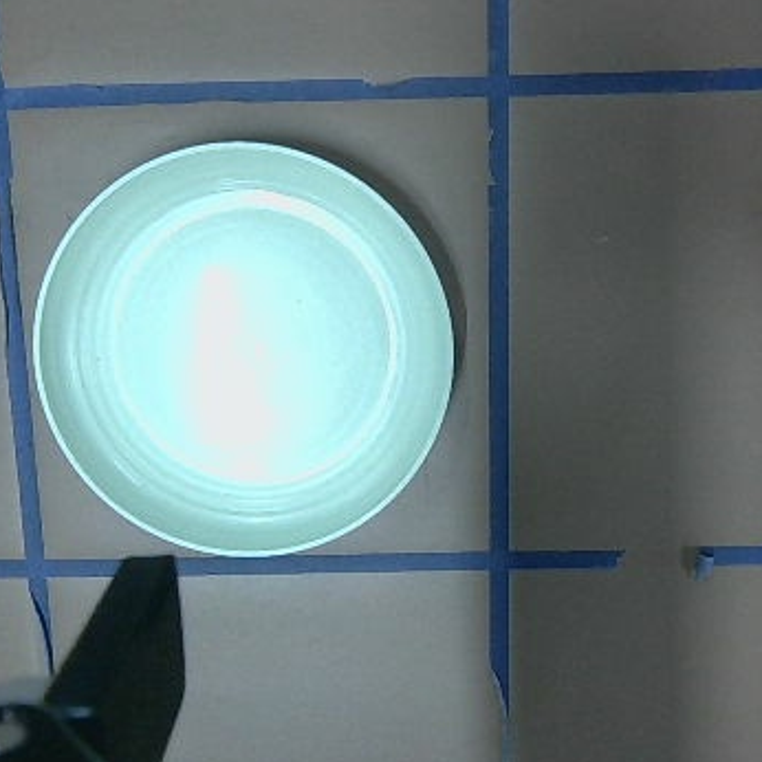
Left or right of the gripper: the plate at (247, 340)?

left

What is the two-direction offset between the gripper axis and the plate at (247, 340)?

left 3.9 in, then down 1.4 in

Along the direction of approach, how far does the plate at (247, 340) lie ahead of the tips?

about 13.3 in

